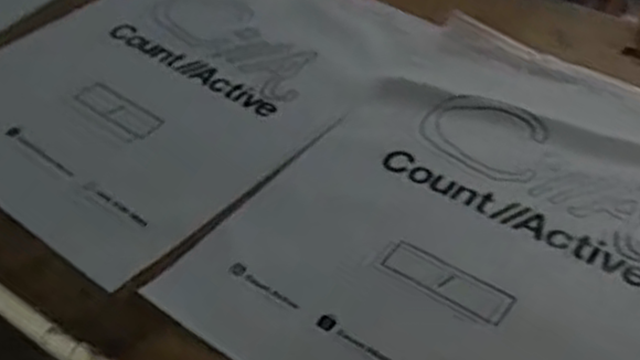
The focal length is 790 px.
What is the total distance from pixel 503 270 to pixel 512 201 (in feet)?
0.188

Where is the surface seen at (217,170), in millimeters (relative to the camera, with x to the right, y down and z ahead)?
(-68, -6, 525)

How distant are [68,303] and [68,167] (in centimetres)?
12.9

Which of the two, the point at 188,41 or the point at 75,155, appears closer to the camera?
the point at 75,155

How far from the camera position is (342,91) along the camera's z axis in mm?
586

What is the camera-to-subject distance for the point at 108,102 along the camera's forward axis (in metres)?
0.587

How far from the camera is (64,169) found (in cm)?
53.7

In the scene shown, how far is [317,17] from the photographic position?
0.658 m

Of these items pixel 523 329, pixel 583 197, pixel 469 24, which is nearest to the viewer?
pixel 523 329

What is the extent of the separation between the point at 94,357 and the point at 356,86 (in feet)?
0.922

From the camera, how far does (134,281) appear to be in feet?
1.500

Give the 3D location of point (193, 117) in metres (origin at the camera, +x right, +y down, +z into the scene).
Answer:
(-0.091, -0.045, 0.572)

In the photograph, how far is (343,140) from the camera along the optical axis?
54.4cm

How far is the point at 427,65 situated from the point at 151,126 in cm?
21.2

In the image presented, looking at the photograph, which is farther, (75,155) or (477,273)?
(75,155)

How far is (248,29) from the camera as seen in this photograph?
2.130 ft

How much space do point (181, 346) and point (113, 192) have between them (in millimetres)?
138

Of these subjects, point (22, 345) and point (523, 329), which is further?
point (22, 345)

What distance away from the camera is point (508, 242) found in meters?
0.473

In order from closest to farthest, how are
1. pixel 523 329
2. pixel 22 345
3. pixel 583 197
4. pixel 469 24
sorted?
pixel 523 329
pixel 583 197
pixel 469 24
pixel 22 345

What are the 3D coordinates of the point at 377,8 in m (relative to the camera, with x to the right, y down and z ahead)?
(0.048, -0.142, 0.658)

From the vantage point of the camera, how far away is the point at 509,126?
555 mm
